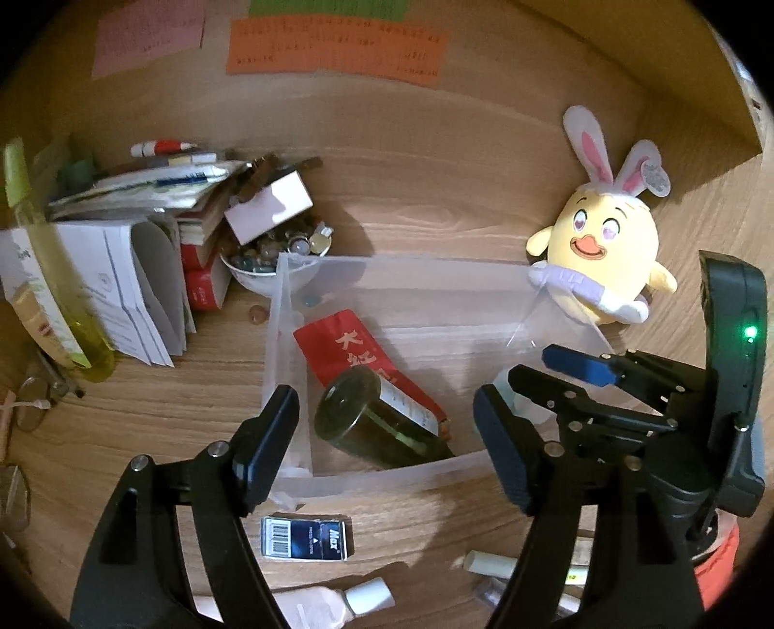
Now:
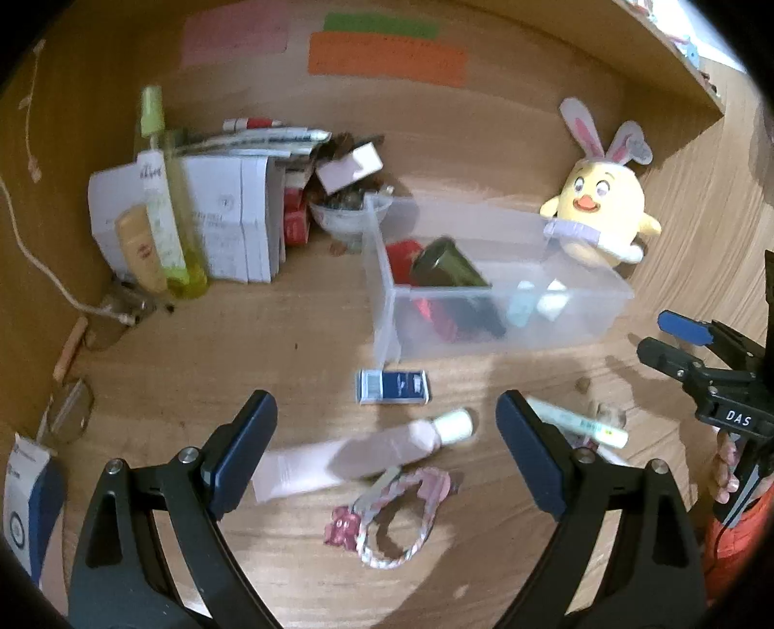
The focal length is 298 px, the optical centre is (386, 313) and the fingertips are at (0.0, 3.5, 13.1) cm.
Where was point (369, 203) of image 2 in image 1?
[285, 264]
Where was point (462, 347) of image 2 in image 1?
[398, 475]
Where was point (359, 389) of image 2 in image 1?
[263, 542]
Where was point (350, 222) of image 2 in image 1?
[269, 283]
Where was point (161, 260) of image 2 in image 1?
[60, 341]
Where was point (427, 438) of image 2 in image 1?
[338, 611]
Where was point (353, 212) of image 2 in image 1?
[270, 271]
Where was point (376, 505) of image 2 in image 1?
out of view
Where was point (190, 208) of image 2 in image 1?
[76, 280]
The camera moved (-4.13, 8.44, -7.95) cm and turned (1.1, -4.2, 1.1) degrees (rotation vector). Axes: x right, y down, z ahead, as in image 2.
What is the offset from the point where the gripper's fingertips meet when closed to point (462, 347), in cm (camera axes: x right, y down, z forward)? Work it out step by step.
In image 1: (398, 475)
Lens distortion: too large to triangulate
Depth ≈ 23.7 cm
Right of the camera ≈ 6.2 cm
Down from the camera ≈ 2.8 cm
Offset = (right, down, depth) − fingertips = (6.2, 2.8, 23.7) − (0.0, 3.5, 13.1) = (6.2, -0.7, 10.6) cm
Would closing now pinch that exact spot? no
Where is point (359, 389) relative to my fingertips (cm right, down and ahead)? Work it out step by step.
In image 1: (263, 542)
Lens distortion: too large to triangulate
Depth ≈ 20.8 cm
Right of the camera ≈ -2.0 cm
Down from the camera ≈ 5.5 cm
Offset = (right, down, depth) − fingertips = (-2.0, 5.5, 20.8) − (0.0, 3.5, 13.1) = (-2.0, 2.0, 7.7) cm
Would closing now pinch that exact spot? no
